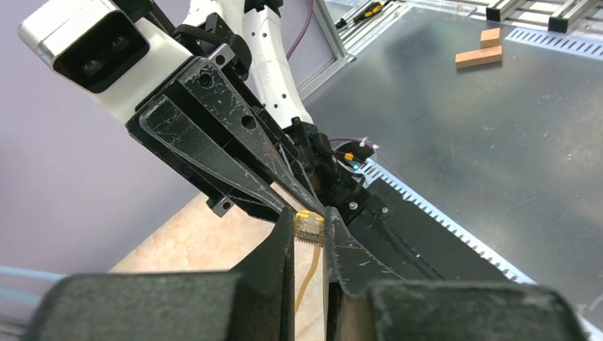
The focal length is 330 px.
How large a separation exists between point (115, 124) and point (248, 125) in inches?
23.48

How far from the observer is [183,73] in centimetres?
18.6

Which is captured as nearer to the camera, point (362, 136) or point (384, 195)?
point (384, 195)

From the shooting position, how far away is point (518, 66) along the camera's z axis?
545mm

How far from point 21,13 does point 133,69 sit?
0.533 meters

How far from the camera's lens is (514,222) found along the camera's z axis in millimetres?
402

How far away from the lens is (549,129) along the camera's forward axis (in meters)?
0.452

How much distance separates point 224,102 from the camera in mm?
189

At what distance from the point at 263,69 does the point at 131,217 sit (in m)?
0.522

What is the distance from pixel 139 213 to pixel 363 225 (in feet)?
1.825

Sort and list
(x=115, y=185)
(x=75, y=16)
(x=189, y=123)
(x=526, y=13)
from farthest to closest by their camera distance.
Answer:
(x=115, y=185) > (x=526, y=13) > (x=189, y=123) > (x=75, y=16)

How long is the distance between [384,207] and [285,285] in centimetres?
45.1

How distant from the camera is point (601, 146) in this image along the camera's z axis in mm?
405

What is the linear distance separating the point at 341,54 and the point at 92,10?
730 millimetres

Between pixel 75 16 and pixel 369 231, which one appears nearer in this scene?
pixel 75 16

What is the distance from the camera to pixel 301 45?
0.774 metres

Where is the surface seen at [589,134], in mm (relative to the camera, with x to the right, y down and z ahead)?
(386, -48, 421)

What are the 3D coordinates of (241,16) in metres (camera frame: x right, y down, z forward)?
(-0.076, -0.195, 0.416)

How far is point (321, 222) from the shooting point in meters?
0.139

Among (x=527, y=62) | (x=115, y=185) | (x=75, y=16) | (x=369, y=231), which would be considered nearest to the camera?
(x=75, y=16)

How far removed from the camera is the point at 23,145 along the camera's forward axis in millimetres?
619

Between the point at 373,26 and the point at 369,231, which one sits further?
the point at 373,26

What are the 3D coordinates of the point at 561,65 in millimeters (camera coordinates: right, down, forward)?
(417, -169, 505)
